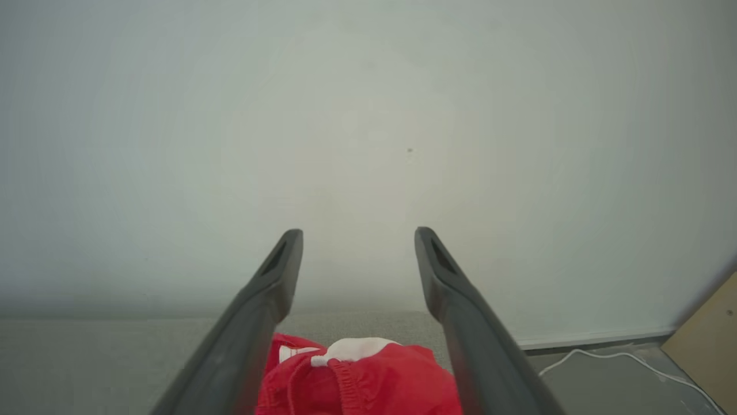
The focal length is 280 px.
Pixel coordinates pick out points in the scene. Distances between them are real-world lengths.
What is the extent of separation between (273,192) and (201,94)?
0.513ft

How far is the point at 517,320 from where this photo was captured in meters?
0.626

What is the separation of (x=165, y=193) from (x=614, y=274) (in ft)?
2.717

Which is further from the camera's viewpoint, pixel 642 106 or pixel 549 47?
pixel 642 106

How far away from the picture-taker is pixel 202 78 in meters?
0.320

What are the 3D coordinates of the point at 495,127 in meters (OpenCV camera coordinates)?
(0.193, -0.121, 0.432)

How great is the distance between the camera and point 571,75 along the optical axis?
15.87 inches

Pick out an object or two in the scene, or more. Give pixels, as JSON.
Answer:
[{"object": "garment", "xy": [368, 381]}]

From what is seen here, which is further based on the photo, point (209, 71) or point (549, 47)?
point (549, 47)

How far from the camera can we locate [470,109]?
1.356 ft

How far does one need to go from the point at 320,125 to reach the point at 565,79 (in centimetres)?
35.8

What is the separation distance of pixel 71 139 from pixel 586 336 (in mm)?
1055

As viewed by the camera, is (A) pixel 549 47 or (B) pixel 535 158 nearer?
(A) pixel 549 47

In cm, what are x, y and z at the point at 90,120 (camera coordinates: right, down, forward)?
(-32.1, -10.0, 31.4)

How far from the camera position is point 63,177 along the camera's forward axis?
1.119ft

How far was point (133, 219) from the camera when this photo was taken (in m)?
0.396

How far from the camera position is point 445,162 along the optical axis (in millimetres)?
454

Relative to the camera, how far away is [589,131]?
45.5 centimetres
